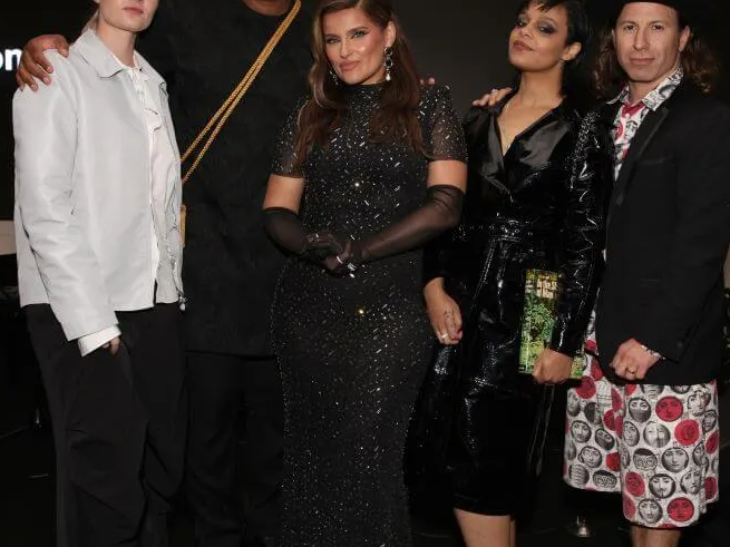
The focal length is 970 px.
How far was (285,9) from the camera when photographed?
2.88 metres

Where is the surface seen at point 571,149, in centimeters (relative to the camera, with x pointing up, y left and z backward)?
(30, -50, -237)

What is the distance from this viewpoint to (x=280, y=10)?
287 cm

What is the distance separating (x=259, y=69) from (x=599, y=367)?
1.27m

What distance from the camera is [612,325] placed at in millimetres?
2450

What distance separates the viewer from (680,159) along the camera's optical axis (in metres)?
2.35

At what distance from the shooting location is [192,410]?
2943mm

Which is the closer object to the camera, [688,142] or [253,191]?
[688,142]

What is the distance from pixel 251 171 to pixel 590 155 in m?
0.98

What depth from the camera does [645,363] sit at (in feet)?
7.79

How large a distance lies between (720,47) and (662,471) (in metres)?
4.20

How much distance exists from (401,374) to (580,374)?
48 centimetres

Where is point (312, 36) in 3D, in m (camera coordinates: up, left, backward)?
(0.59, 0.13, -2.45)

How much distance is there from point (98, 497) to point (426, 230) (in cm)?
100

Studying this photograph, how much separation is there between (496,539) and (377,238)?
870 mm

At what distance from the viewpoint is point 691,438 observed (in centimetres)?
244

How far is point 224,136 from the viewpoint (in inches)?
111

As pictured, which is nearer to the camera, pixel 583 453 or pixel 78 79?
pixel 78 79

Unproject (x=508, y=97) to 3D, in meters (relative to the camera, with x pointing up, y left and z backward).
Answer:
(0.47, -0.38, -2.60)

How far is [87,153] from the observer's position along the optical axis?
220 centimetres
